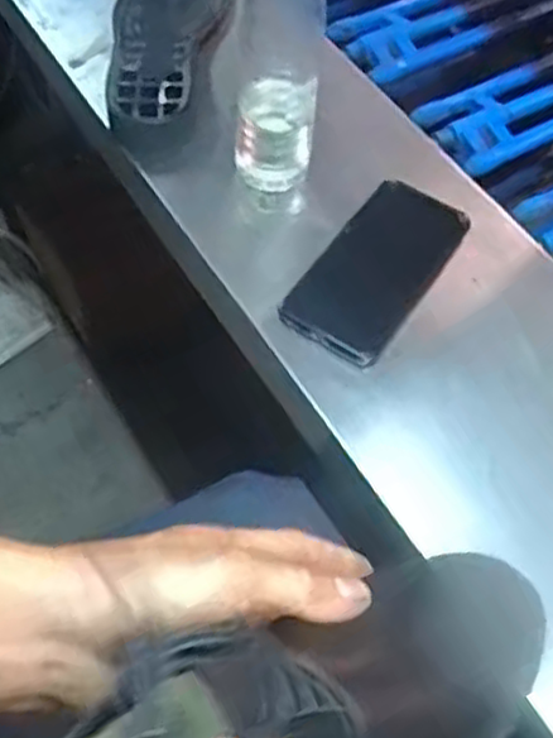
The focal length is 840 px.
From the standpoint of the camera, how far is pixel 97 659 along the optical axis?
29.8 centimetres

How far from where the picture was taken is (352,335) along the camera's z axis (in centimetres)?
61.4

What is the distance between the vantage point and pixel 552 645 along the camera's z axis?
502mm

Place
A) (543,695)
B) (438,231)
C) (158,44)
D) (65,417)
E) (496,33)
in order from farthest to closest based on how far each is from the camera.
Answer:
(65,417)
(496,33)
(158,44)
(438,231)
(543,695)

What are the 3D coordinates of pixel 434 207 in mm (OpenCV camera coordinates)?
(126, -129, 670)

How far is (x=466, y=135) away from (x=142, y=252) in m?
0.898

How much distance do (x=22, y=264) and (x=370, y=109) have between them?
1132 millimetres

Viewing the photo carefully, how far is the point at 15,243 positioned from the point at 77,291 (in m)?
0.166

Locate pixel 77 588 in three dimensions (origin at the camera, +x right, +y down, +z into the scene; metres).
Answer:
(-0.069, 0.076, 0.292)

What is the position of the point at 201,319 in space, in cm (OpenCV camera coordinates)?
(-14.1, -9.4, 156.5)

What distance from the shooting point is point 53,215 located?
162.5 centimetres

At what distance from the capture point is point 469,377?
23.52 inches

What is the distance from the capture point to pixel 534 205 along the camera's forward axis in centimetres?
74.7

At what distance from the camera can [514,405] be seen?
1.910 ft

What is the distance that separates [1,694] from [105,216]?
1.371 metres

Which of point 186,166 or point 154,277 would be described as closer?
point 186,166

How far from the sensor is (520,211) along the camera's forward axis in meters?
0.746

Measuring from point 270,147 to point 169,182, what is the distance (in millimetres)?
103

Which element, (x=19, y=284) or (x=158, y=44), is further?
(x=19, y=284)

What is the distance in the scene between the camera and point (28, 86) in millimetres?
1434

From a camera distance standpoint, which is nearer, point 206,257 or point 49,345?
point 206,257

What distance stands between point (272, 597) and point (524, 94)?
0.686m

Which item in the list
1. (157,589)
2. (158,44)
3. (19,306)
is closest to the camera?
(157,589)
